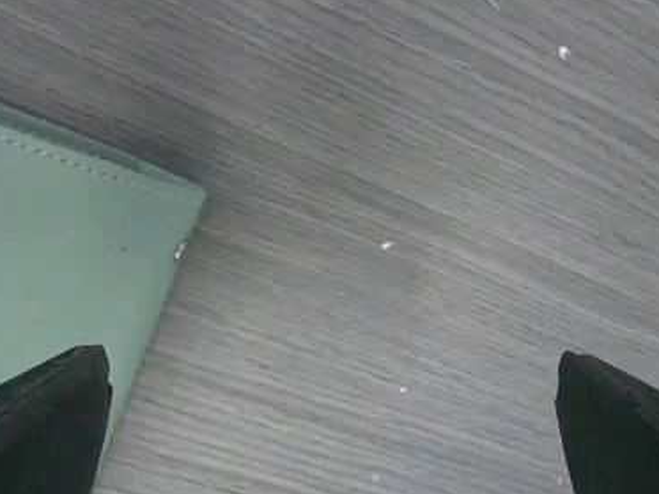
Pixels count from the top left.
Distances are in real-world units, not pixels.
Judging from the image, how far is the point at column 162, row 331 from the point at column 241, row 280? Estimated: 26 millimeters.
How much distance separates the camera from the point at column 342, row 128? About 207 millimeters from the camera.
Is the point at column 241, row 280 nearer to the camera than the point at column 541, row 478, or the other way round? Should be the point at column 241, row 280.
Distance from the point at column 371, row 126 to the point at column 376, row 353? That's roughly 66 millimeters.
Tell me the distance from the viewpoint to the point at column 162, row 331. Its depth is about 210 millimeters.
